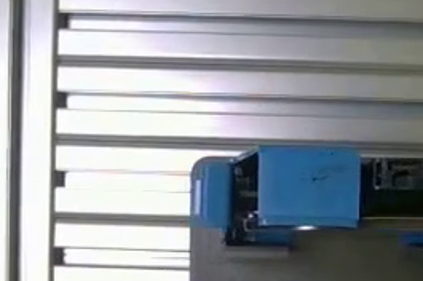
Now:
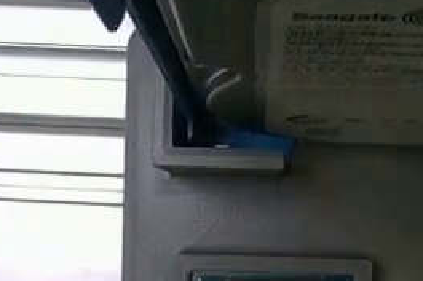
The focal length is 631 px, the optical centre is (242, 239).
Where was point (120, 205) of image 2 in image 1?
[185, 269]
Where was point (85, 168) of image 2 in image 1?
[163, 247]
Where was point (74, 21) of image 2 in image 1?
[155, 155]
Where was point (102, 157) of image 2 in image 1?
[174, 240]
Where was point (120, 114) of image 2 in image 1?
[184, 212]
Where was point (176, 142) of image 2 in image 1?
[226, 242]
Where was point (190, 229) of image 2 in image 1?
out of view
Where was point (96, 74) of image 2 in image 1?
[169, 188]
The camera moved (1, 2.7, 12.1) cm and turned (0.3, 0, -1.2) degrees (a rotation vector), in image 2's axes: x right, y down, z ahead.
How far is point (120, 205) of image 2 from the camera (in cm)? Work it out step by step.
Same point in image 1: (185, 269)
Lens distortion: small
With the camera's turn undone = (185, 269) rotated by (-0.3, 0, 1.2) degrees = (184, 271)
Shift in y = 271 - 205 = 66 px
Pixels from centre = 271 - 239 = 32 px
Depth = (focal length * move down - pixels from centre * move ahead) / shift = (631 * 2.7 - 32 * 12.1) / 66 = (1703.7 - 387.2) / 66 = 1316.5 / 66 = 19.9 cm
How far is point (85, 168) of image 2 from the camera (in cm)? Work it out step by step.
Same point in image 1: (163, 247)
Lens distortion: small
With the camera's turn undone = (163, 247) rotated by (-0.3, 0, 1.2) degrees = (163, 249)
Shift in y = 249 - 168 = 81 px
Pixels from centre = 249 - 239 = 10 px
Depth = (focal length * move down - pixels from centre * move ahead) / shift = (631 * 2.7 - 10 * 12.1) / 81 = (1703.7 - 121) / 81 = 1582.7 / 81 = 19.5 cm
